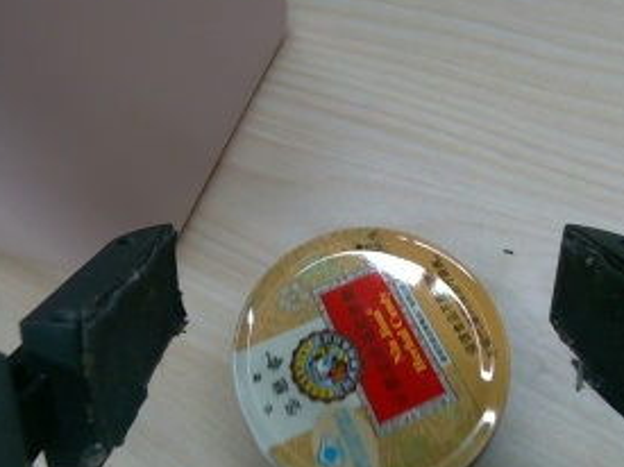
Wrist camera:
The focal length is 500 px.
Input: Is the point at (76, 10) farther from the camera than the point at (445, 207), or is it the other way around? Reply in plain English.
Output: Seen from the camera, of the point at (76, 10) and the point at (445, 207) the further one is the point at (445, 207).
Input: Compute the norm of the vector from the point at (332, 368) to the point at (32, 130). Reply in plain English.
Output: The estimated distance from the point at (32, 130) to the point at (332, 368) is 87 millimeters.
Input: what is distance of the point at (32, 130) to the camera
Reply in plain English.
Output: In this image, the depth of the point at (32, 130) is roughly 106 millimeters.
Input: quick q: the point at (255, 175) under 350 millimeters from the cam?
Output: yes
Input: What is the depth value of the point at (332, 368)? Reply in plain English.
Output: The point at (332, 368) is at a depth of 123 millimeters.
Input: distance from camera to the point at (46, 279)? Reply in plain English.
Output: The camera sees the point at (46, 279) at a depth of 166 millimeters.
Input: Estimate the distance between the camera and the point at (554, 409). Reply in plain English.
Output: The point at (554, 409) lies at roughly 136 millimeters from the camera.
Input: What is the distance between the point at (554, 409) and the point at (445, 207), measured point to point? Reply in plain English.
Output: Between the point at (554, 409) and the point at (445, 207), the distance is 70 millimeters.
